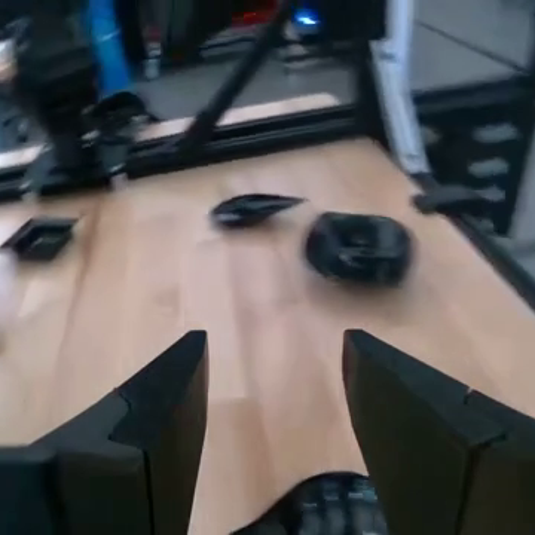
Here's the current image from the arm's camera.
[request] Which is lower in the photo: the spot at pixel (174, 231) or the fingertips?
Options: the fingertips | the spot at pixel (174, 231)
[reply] the fingertips
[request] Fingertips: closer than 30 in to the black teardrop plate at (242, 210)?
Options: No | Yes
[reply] Yes
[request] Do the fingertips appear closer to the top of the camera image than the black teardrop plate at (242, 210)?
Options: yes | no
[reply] no
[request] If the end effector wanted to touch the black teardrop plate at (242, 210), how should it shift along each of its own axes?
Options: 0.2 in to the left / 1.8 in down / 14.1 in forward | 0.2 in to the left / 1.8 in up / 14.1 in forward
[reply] 0.2 in to the left / 1.8 in down / 14.1 in forward
